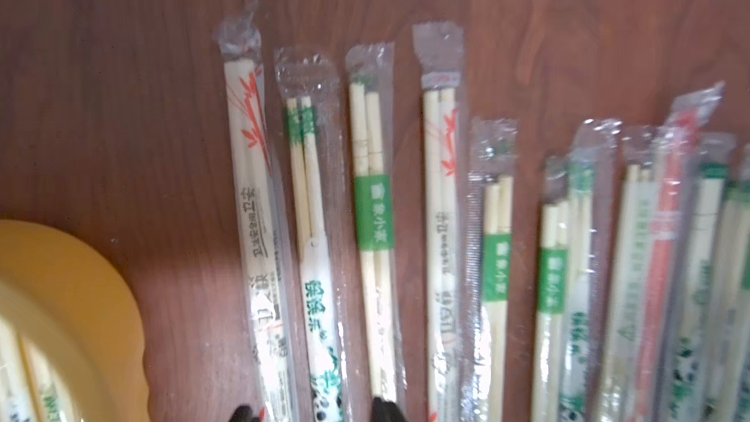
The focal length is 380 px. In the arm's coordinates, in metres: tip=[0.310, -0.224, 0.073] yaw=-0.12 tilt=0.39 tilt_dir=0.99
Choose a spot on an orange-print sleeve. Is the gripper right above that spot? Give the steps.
Orange-print sleeve: pixel (254, 225)
Going straight down, the gripper lands at: (294, 311)
Offset right in the picture ≈ -0.015 m
Offset up in the picture ≈ 0.033 m
Picture right, in the arm's axes = (cos(yaw), sin(yaw)) = (cos(-0.12), sin(-0.12)) = (0.993, -0.120)
Picture up, in the arm's axes = (-sin(yaw), cos(yaw)) = (0.120, 0.993)
Move = offset right × picture right + offset up × picture up = -0.015 × (0.993, -0.120) + 0.033 × (0.120, 0.993) = (-0.011, 0.035) m
New position = tip + move = (0.310, -0.224) + (-0.011, 0.035) = (0.299, -0.189) m
Length of the move = √((-0.011)² + 0.035²) = 0.037 m
Lined up (within 0.02 m)? 0.037 ≥ 0.02, so no
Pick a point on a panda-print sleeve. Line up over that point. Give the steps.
Panda-print sleeve: pixel (316, 296)
Going straight down, the gripper lands at: (294, 311)
Offset right in the picture ≈ 0.008 m
Offset up in the picture ≈ 0.006 m
Picture right, in the arm's axes = (cos(yaw), sin(yaw)) = (cos(-0.12), sin(-0.12)) = (0.993, -0.120)
Picture up, in the arm's axes = (-sin(yaw), cos(yaw)) = (0.120, 0.993)
Move = offset right × picture right + offset up × picture up = 0.008 × (0.993, -0.120) + 0.006 × (0.120, 0.993) = (0.009, 0.005) m
New position = tip + move = (0.310, -0.224) + (0.009, 0.005) = (0.319, -0.219) m
Length of the move = √(0.009² + 0.005²) = 0.010 m
Lined up already (within 0.02 m)? 0.010 < 0.02, so yes
